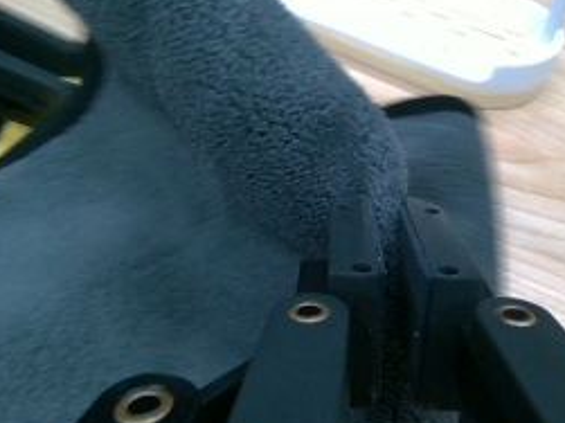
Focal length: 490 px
3D dist pixel (111, 28) to pixel (374, 178): 3.6 inches
far object pixel (374, 178) vs pixel (253, 241): pixel (253, 241)
pixel (113, 347) depth: 6.0 inches
pixel (264, 1) depth (from camera): 5.1 inches
